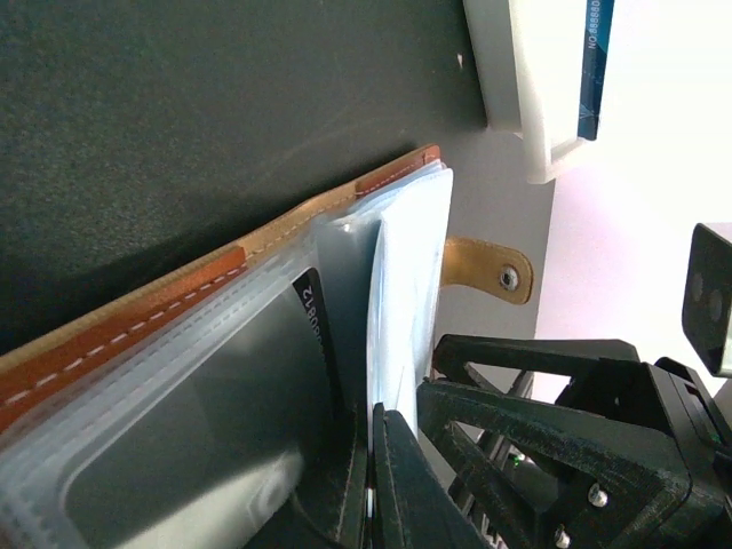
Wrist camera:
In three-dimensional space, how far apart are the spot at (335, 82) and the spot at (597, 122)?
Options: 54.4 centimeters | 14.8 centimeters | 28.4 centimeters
14.8 centimeters
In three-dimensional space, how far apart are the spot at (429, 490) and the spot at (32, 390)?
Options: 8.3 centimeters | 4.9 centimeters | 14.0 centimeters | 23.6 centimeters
4.9 centimeters
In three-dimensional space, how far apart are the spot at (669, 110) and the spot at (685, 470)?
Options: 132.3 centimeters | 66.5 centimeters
66.5 centimeters
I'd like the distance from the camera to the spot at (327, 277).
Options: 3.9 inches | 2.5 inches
3.9 inches
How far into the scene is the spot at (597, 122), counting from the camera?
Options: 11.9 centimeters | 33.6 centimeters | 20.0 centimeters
20.0 centimeters
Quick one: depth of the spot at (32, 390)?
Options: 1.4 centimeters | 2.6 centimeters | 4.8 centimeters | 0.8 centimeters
4.8 centimeters
